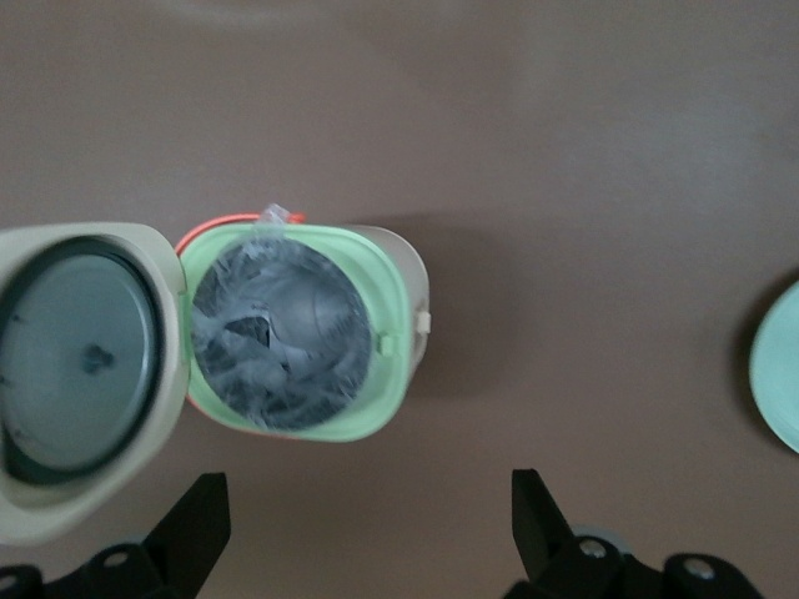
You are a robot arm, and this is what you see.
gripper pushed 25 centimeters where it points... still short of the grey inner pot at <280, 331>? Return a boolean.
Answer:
false
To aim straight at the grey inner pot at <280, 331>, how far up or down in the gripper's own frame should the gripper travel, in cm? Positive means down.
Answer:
-1.3
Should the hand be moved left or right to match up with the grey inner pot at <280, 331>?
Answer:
left
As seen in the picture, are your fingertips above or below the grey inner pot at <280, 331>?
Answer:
below
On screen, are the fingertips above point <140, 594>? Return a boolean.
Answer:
true
